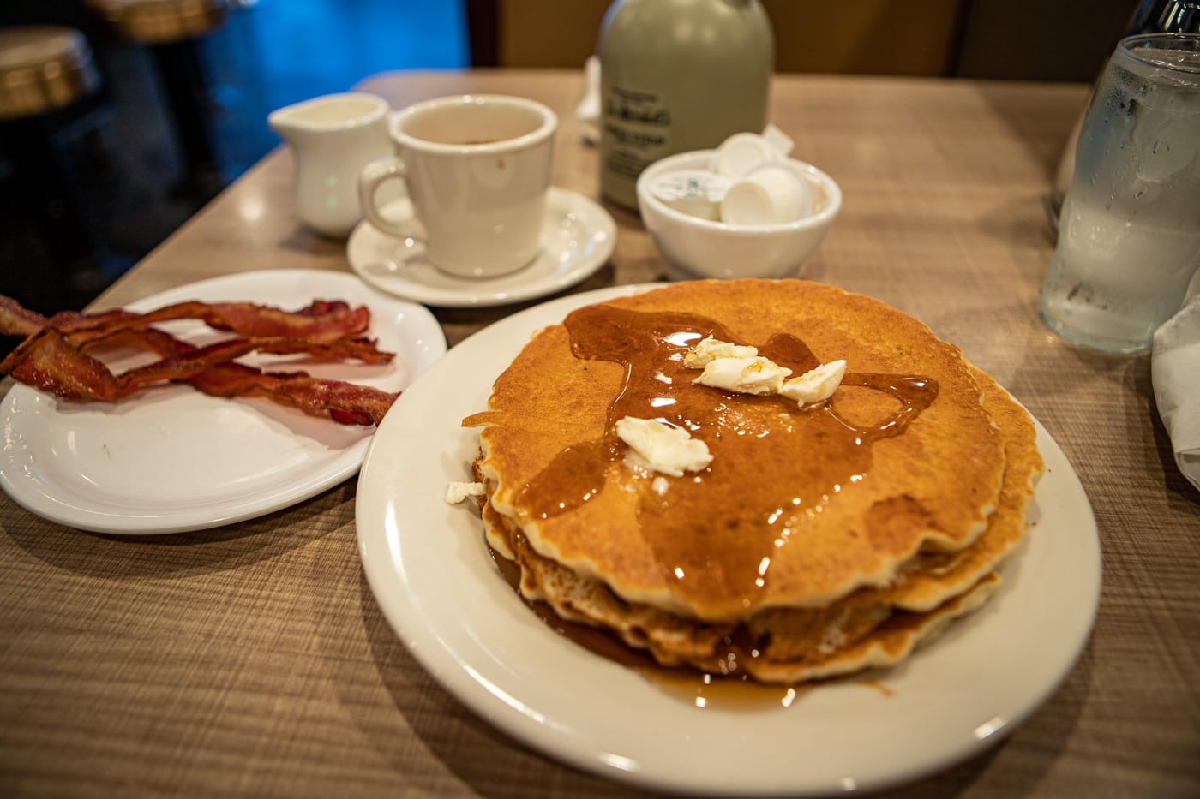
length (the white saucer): 15cm
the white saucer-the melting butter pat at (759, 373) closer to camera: the melting butter pat
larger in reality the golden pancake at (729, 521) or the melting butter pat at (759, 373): the golden pancake
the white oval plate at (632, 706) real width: 22cm
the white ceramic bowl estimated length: 10cm
